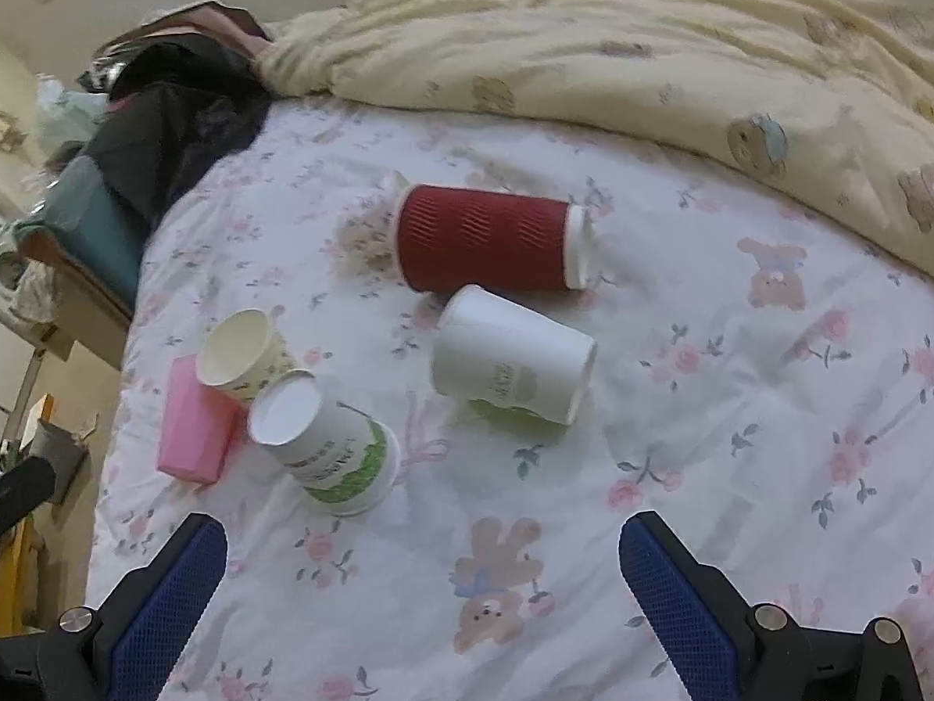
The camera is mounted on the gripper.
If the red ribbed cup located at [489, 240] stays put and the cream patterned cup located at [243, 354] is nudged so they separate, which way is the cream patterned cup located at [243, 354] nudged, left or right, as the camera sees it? left
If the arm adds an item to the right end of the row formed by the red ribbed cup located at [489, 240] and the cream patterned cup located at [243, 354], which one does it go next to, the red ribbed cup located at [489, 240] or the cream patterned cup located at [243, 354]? the red ribbed cup
